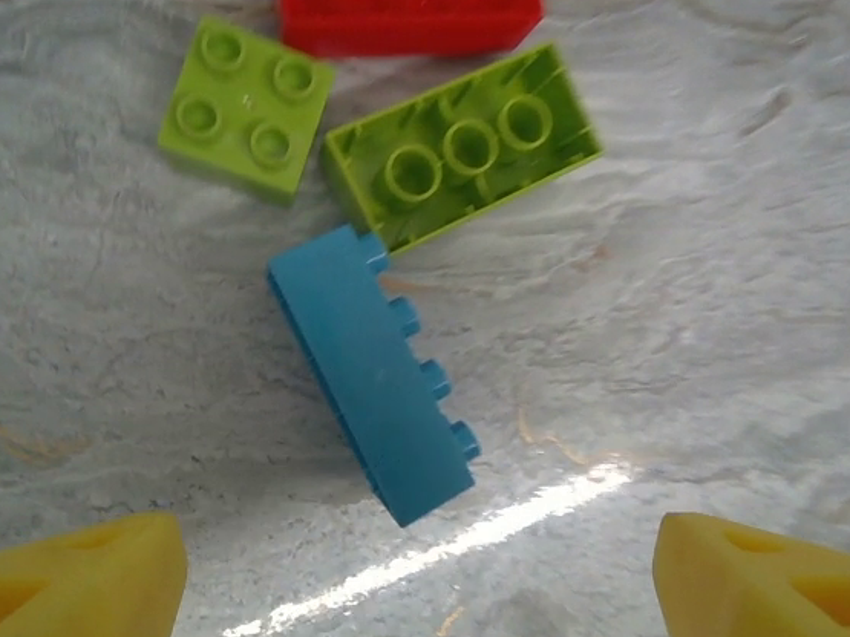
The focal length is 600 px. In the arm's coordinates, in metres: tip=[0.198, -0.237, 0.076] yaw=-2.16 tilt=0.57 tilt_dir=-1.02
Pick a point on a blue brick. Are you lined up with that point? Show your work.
Blue brick: at (383, 395)
Spot straight below the gripper: (376, 498)
Offset right in the image ≈ 0.001 m
Offset up in the image ≈ 0.021 m
Image right, in the arm's axes = (cos(yaw), sin(yaw)) = (cos(-2.16), sin(-2.16)) = (-0.556, -0.831)
Image up, in the arm's axes = (-sin(yaw), cos(yaw)) = (0.831, -0.556)
Move = offset right · image right + offset up · image up = 0.001 · (-0.556, -0.831) + 0.021 · (0.831, -0.556) = (0.017, -0.013) m
Goal = tip + move = (0.198, -0.237) + (0.017, -0.013) = (0.215, -0.250) m
Distance to move = √(0.017² + (-0.013)²) = 0.021 m
Lined up (within 0.02 m)? 0.021 ≥ 0.02, so no
